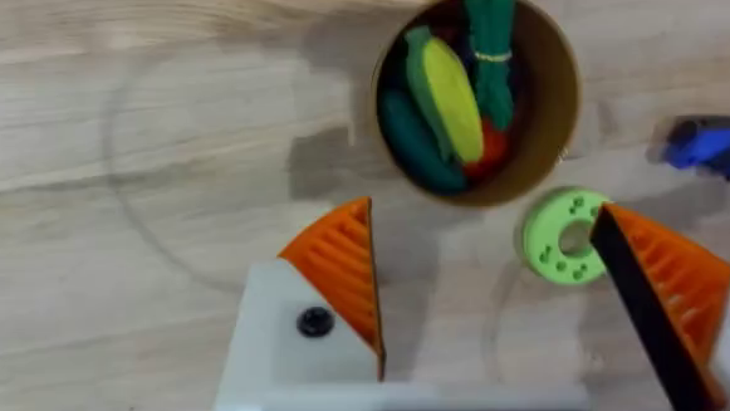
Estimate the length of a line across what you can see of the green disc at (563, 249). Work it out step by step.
True span ≈ 8.6 cm
Opposite edges: (562, 284), (566, 189)
Span in pixels = sqrt((566 - 562)^2 + (284 - 189)^2) = 95 px
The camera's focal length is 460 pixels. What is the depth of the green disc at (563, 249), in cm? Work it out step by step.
Distance from the camera = focal length * true span / span in pixels = 460 * 8.6 / 95 = 41.6 cm
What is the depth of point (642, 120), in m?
0.42
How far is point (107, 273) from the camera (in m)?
0.38
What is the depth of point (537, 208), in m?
0.42
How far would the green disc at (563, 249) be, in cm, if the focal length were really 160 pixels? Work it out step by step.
Distance from the camera = focal length * true span / span in pixels = 160 * 8.6 / 95 = 14.5 cm
